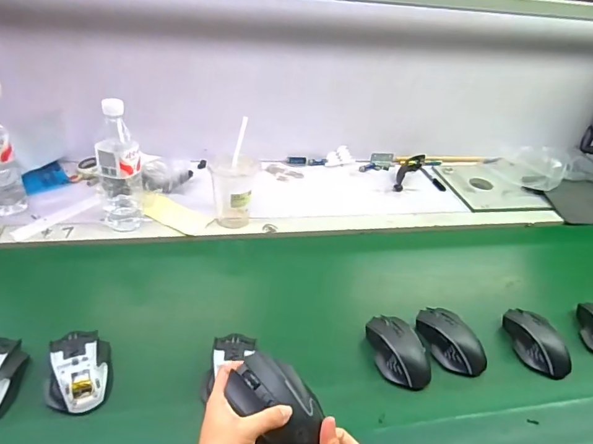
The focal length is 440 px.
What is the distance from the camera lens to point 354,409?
57.3cm

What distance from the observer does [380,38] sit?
37.23 inches

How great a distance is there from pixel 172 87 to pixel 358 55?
1.330 ft

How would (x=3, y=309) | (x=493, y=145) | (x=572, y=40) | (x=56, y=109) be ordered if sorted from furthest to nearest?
(x=493, y=145) > (x=572, y=40) > (x=56, y=109) > (x=3, y=309)

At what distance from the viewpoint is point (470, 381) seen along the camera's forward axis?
0.627 metres

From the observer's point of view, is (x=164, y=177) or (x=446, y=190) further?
(x=446, y=190)

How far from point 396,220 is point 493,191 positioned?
0.308 m

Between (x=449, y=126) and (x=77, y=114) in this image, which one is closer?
(x=77, y=114)

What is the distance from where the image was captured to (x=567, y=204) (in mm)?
1028

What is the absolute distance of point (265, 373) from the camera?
17.71 inches

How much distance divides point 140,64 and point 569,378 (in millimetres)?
918

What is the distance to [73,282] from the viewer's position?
771 millimetres

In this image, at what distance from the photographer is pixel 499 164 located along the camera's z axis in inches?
45.93

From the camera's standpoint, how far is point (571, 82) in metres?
1.084

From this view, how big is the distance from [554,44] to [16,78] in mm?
1136

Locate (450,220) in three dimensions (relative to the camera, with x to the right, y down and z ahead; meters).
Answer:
(0.327, -0.003, 0.942)

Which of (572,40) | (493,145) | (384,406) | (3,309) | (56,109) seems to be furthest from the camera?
(493,145)

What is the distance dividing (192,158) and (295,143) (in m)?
0.246

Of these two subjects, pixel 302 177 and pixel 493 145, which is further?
pixel 493 145

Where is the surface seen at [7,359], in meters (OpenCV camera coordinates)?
(-0.351, 0.168, 0.539)

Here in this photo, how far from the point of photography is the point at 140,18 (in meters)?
0.829

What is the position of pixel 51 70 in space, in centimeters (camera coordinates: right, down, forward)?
(-45.9, -28.5, 83.0)

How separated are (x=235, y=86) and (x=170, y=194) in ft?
0.911
